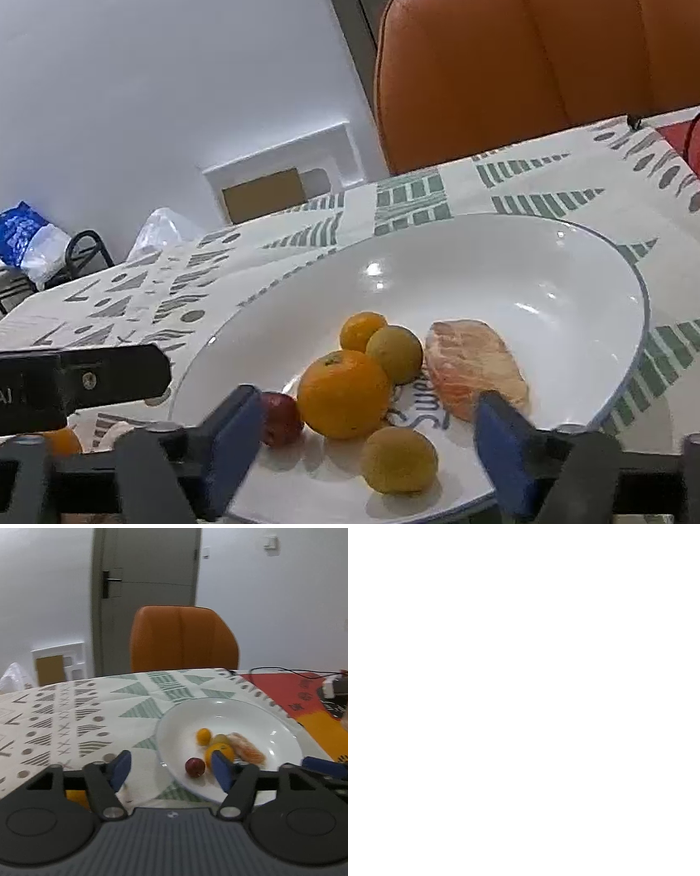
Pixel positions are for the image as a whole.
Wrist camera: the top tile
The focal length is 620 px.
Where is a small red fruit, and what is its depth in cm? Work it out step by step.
Location: (284, 418)
Endpoints: (281, 448), (284, 393)
Apparent size = √((284 - 281)² + (448 - 393)²) = 55 px
Actual size ≈ 2.4 cm
Depth = focal length × actual size / apparent size = 620 × 2.4 / 55 = 27.1 cm
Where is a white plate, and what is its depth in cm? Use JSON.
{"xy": [581, 278], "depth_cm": 25.9}
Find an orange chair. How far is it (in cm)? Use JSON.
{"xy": [556, 46], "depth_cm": 73.5}
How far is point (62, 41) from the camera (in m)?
1.680
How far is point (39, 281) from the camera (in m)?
1.782
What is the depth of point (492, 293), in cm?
29.8
